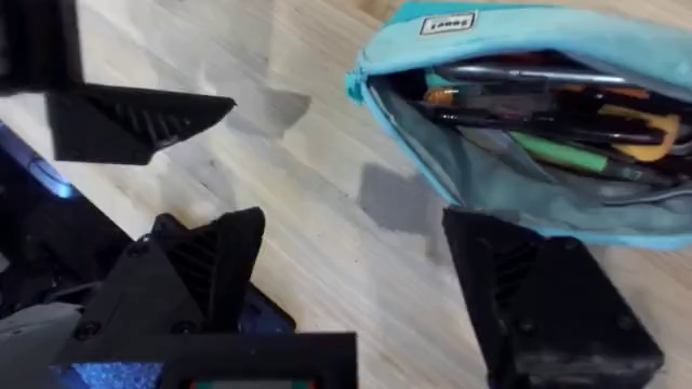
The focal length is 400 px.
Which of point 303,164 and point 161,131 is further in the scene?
point 303,164

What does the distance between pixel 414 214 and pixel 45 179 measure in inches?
43.54

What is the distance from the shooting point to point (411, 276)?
1.110ft

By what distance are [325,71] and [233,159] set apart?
0.438ft

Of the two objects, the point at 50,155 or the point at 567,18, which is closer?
the point at 567,18

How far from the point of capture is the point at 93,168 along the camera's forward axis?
490 mm

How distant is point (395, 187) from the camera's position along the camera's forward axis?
12.88 inches

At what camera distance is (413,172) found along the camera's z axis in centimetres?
31.8

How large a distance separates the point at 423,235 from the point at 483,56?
0.489 feet

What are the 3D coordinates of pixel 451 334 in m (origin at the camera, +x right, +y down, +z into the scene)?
(0.085, 0.123, 0.334)

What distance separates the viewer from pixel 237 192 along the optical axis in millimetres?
401

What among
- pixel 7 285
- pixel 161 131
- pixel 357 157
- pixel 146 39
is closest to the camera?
pixel 161 131

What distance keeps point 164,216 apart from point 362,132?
25.9cm

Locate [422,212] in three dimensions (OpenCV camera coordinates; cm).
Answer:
(5.8, 1.9, 32.2)

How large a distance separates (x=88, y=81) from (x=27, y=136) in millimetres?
162

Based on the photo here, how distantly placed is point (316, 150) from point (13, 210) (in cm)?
258.9

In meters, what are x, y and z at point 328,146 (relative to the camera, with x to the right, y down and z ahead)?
(-0.020, -0.037, 0.346)

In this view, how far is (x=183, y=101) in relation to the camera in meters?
0.247

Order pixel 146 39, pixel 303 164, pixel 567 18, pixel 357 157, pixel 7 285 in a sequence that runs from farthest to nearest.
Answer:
1. pixel 7 285
2. pixel 146 39
3. pixel 303 164
4. pixel 357 157
5. pixel 567 18

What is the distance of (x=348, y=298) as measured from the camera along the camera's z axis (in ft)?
1.216

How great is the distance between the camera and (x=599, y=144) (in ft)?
0.768

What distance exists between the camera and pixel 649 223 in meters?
0.192
